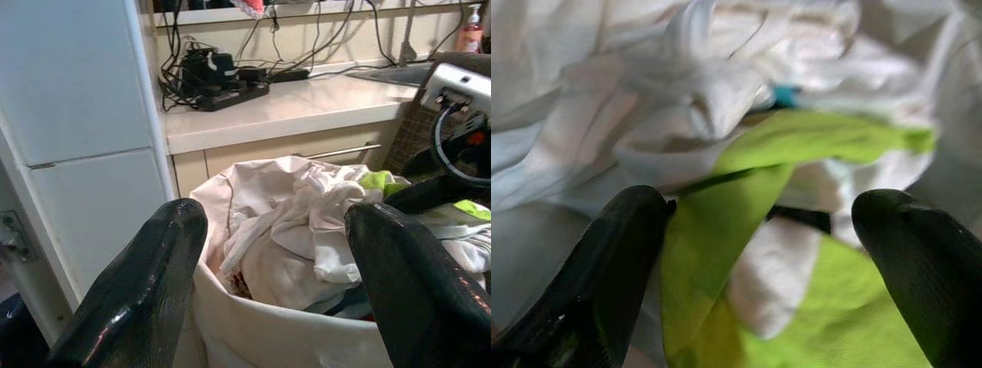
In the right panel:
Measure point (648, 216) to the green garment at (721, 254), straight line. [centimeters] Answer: 2.3 centimeters.
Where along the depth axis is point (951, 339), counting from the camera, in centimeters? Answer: 6.5 centimeters.
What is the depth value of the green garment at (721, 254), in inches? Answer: 3.5 inches.
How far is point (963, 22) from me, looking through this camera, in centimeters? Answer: 23.0 centimeters.
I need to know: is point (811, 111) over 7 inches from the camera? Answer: No.
